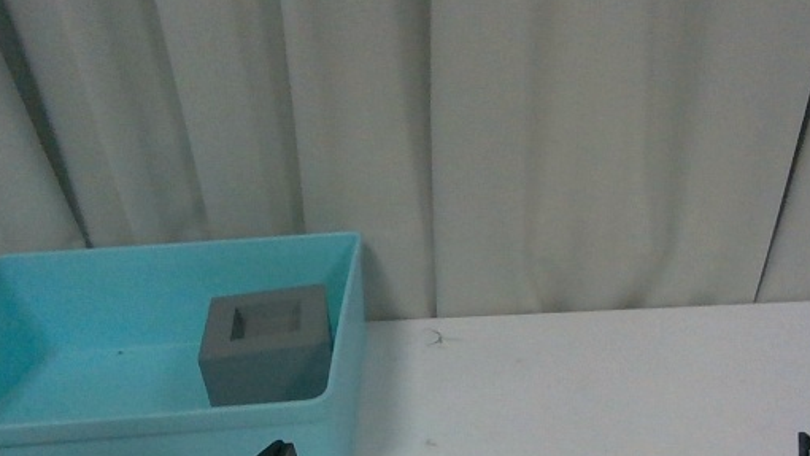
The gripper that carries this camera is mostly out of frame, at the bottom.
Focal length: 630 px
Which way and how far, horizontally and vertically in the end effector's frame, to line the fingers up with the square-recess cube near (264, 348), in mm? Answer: You'd move 155 mm left and 175 mm down.
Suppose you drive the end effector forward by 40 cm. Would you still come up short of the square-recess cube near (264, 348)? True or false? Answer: False
